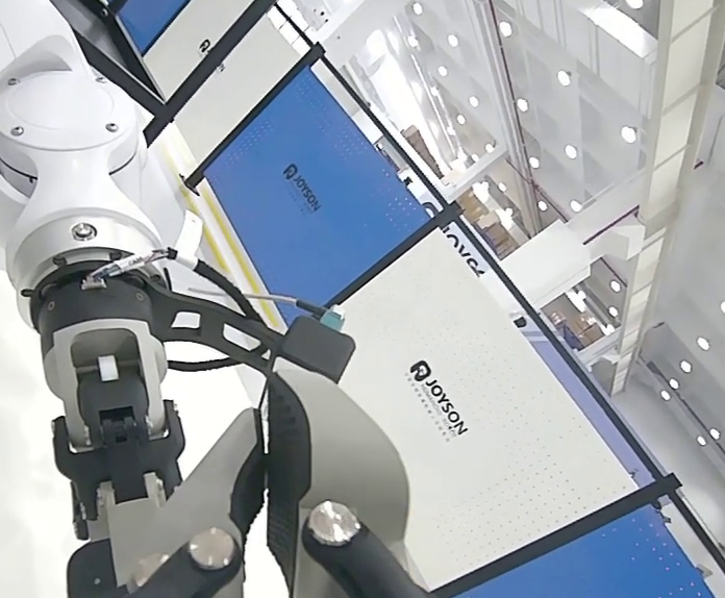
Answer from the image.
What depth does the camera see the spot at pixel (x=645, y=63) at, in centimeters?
The range from the camera to the spot at pixel (x=645, y=63) is 311 centimeters.
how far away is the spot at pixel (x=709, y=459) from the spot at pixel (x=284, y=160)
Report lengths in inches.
Straight-line distance, the spot at pixel (x=284, y=160) to the spot at pixel (x=709, y=459): 202 inches.
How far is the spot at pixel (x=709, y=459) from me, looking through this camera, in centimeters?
Measured from the camera, the spot at pixel (x=709, y=459) is 500 centimeters away.
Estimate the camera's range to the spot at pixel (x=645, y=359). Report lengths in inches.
The spot at pixel (x=645, y=359) has a depth from the camera of 207 inches.
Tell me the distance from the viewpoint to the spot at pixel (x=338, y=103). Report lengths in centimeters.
Along the camera's viewing axis, the spot at pixel (x=338, y=103) is 196 centimeters out.
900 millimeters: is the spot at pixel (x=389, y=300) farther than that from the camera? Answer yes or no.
Yes.
